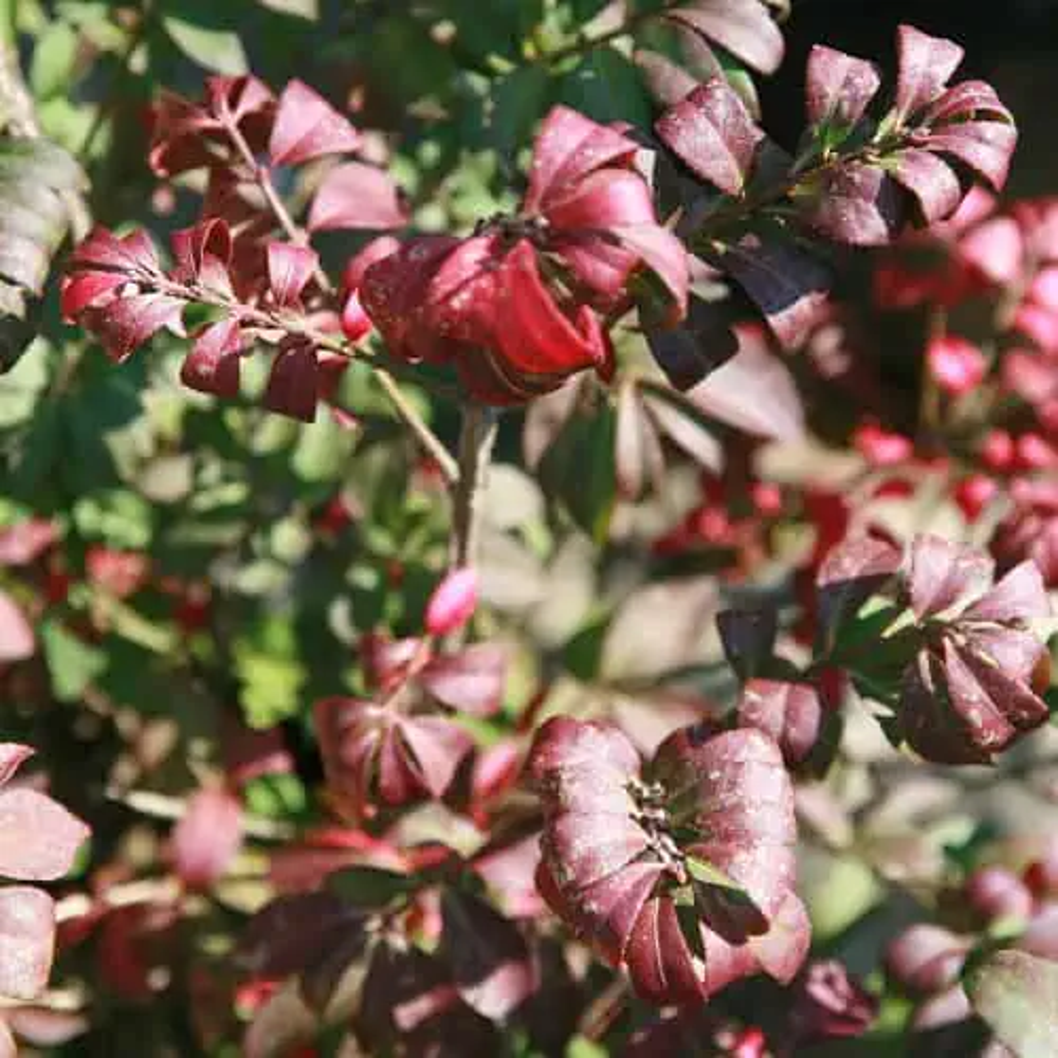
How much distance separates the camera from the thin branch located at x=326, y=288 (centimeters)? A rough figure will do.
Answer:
I'd estimate 57 cm.
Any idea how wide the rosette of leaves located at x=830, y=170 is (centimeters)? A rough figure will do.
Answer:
4 cm wide.
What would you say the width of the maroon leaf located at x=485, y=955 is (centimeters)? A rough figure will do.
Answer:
Around 2 cm across.
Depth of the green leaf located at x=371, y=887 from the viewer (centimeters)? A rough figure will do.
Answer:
Close to 64 cm.
